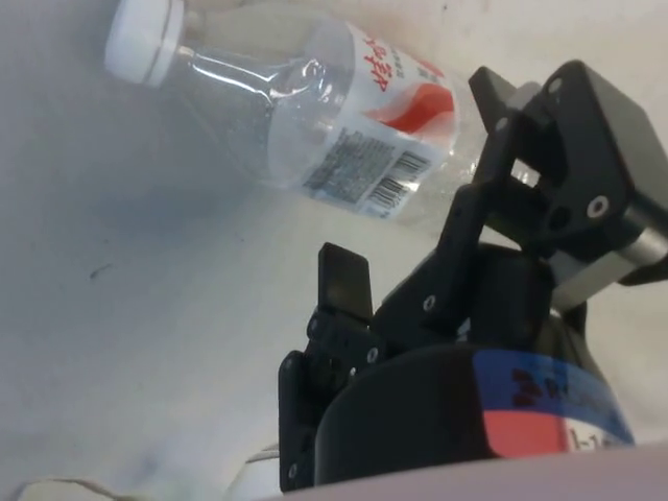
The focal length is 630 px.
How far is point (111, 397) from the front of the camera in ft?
1.470

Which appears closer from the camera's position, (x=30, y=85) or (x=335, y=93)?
(x=335, y=93)

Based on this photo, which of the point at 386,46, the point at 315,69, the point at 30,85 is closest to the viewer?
the point at 315,69

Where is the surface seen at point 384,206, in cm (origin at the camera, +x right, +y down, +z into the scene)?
(2.0, -2.2, 25.5)

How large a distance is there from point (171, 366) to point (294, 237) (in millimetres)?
146

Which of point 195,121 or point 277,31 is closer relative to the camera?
point 277,31

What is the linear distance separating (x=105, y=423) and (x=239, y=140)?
0.326 metres

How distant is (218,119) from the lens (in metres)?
0.225

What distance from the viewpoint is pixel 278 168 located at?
0.782 feet

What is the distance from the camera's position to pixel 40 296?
35.6cm

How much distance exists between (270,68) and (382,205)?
2.79 inches

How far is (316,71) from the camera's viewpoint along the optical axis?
0.214 metres

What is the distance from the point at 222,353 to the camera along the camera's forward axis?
426 millimetres

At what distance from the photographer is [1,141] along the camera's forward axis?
0.276 m

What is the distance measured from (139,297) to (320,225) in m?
0.116

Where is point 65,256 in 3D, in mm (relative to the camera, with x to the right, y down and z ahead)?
(-141, -3, 335)

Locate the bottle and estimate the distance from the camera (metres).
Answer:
(313, 116), 0.221 metres

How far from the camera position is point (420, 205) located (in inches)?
10.13
